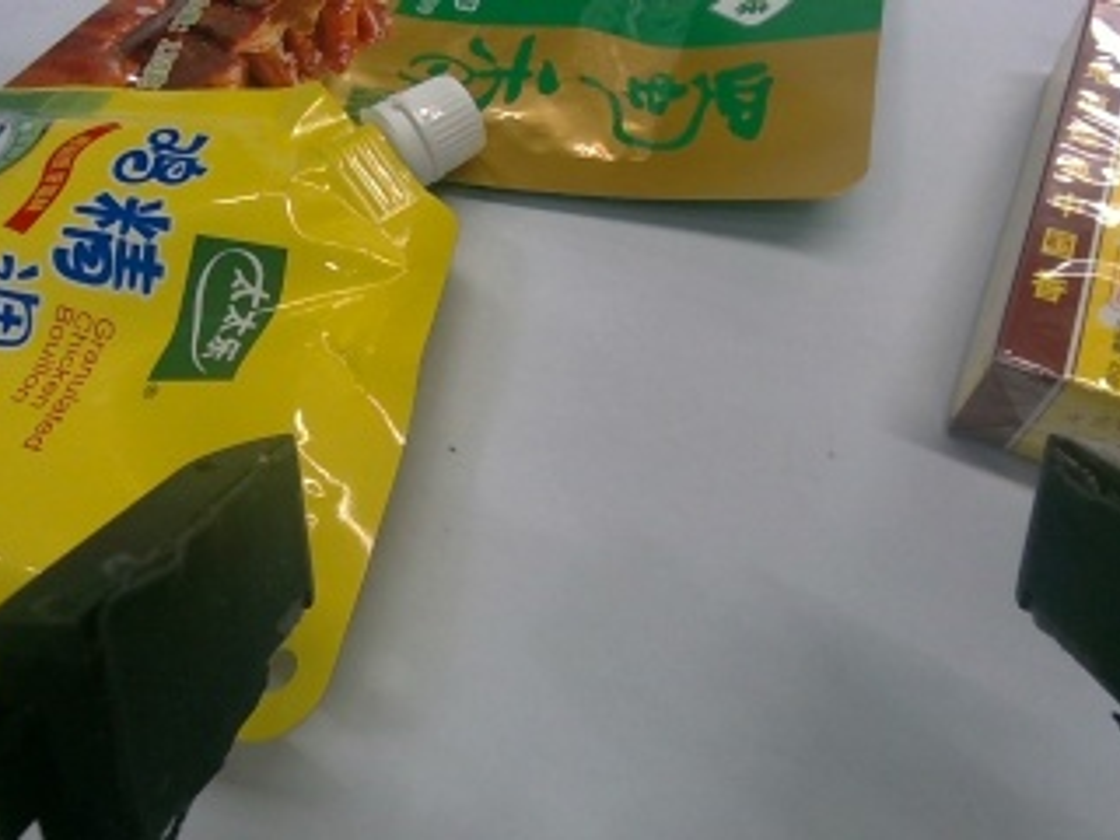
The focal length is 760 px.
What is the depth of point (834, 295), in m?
0.17
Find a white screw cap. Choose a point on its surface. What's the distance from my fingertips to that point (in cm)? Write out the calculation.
Where the fingertips would meet: pixel (657, 463), depth: about 11.2 cm
White screw cap: pixel (428, 124), depth: about 17.5 cm
Ahead = object depth - fingertip depth = 17.5 - 11.2 = 6.3 cm
Right of the fingertips: about -4.8 cm
Down from the fingertips: about -7.4 cm
Total distance = sqrt(ahead^2 + right^2 + down^2) = sqrt(6.3^2 + (-4.8)^2 + (-7.4)^2) = 10.8 cm
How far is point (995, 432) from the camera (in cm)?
14.2
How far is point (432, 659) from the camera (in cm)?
13.3
